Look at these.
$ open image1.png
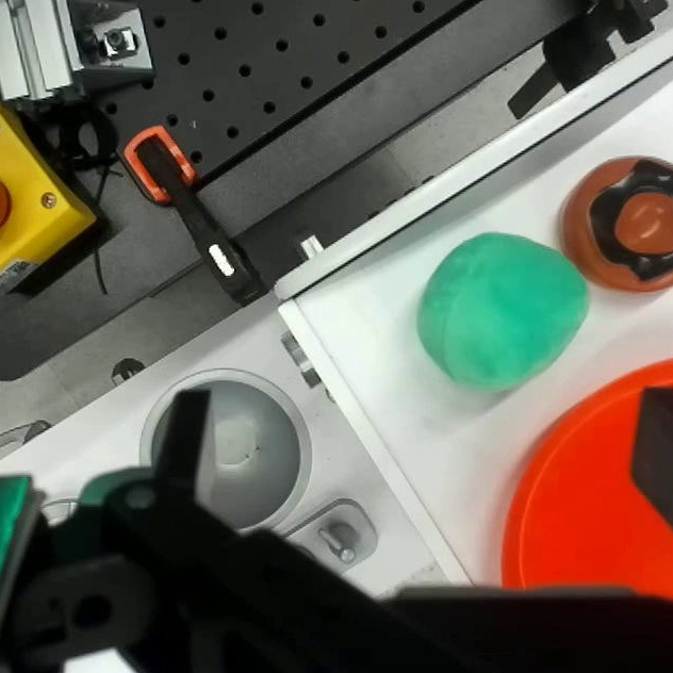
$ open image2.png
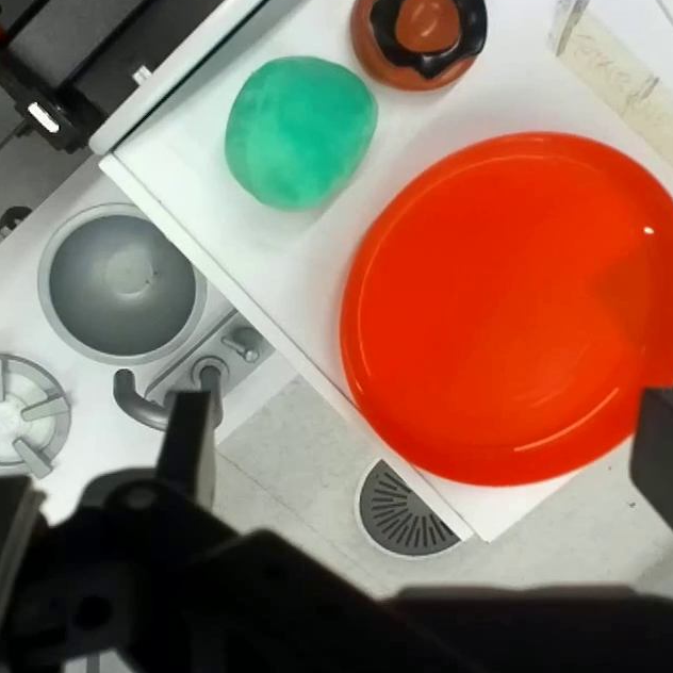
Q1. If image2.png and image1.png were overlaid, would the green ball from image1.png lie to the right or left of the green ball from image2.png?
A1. Right

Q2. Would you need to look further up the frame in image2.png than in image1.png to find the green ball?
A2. Yes

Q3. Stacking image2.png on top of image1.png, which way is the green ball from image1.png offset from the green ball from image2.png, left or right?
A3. Right

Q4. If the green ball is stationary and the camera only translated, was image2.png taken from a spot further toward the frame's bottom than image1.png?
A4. Yes

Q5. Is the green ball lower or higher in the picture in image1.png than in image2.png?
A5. Lower

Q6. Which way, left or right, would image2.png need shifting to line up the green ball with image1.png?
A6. Right

